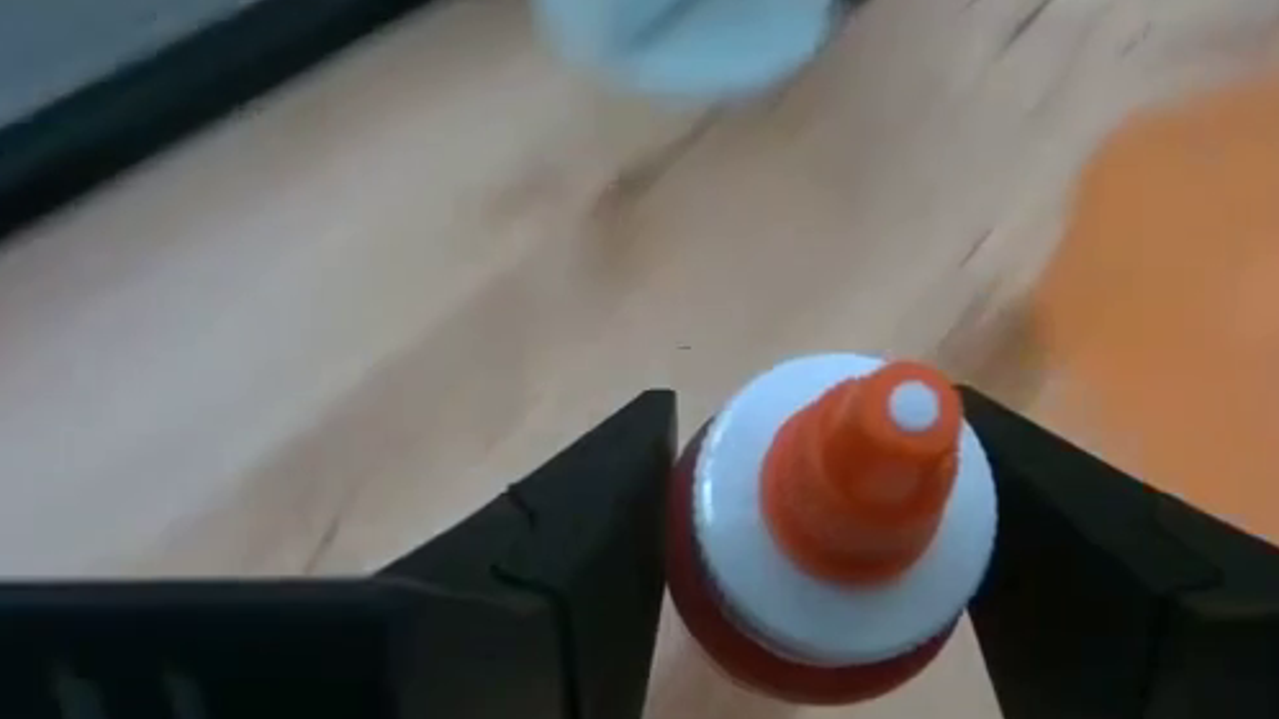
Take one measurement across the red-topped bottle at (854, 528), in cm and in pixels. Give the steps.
Actual size ≈ 3.2 cm
Opposite edges: (671, 528), (995, 528)
Apparent size = 995 − 671 = 324 px
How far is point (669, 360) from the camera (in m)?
0.22
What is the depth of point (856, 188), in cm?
26.0
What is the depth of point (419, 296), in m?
0.22
